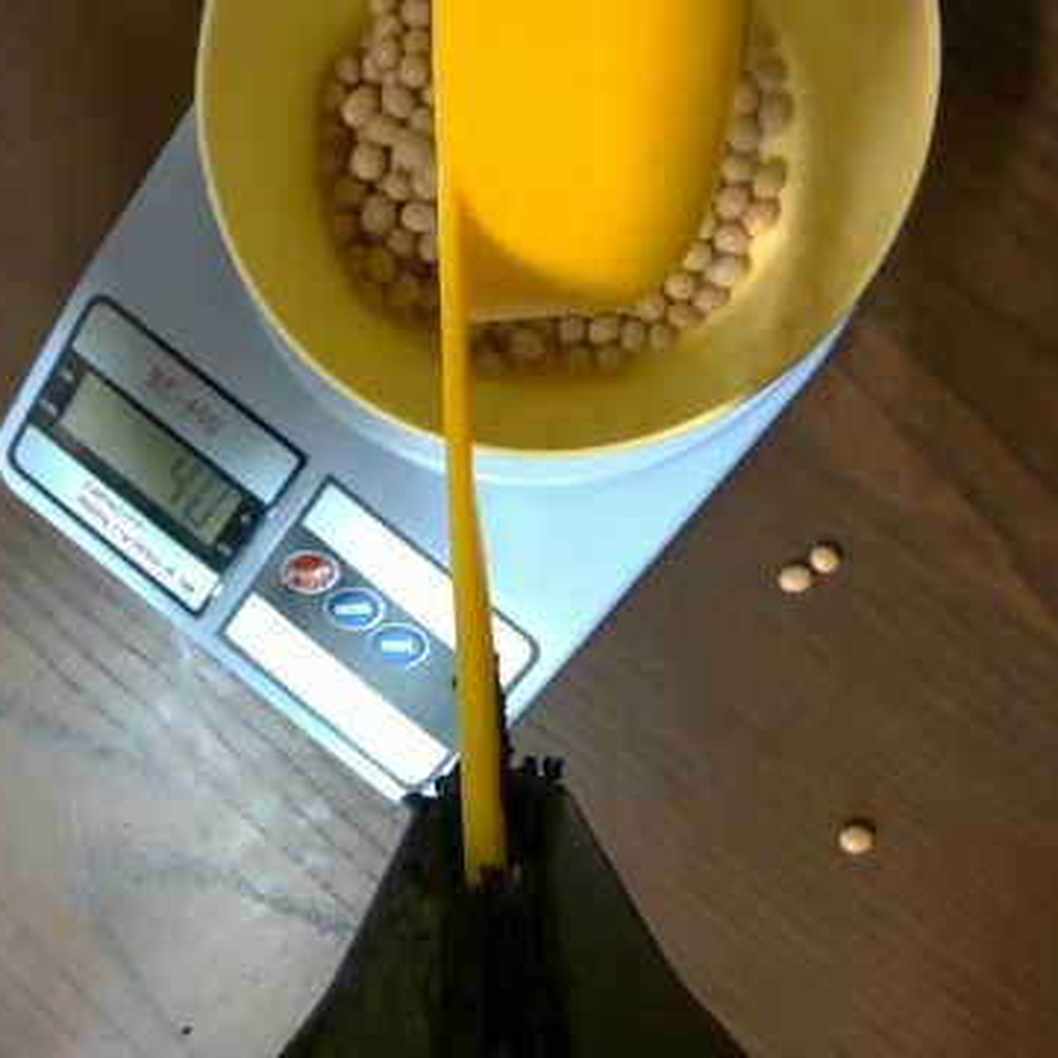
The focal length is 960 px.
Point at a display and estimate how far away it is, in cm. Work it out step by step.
Pixel: (160, 465)
Endpoints: (75, 396), (224, 519)
Size in pixels = √((224 − 75)² + (519 − 396)²) = 193 px
Real size ≈ 5.0 cm
Depth = focal length × real size / size in pixels = 960 × 5.0 / 193 = 24.9 cm
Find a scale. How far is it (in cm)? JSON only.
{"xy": [245, 495], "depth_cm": 23.9}
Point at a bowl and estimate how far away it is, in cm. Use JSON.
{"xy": [859, 45], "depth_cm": 15.4}
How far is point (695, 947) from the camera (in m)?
0.26
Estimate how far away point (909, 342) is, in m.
0.23
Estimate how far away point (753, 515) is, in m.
0.24
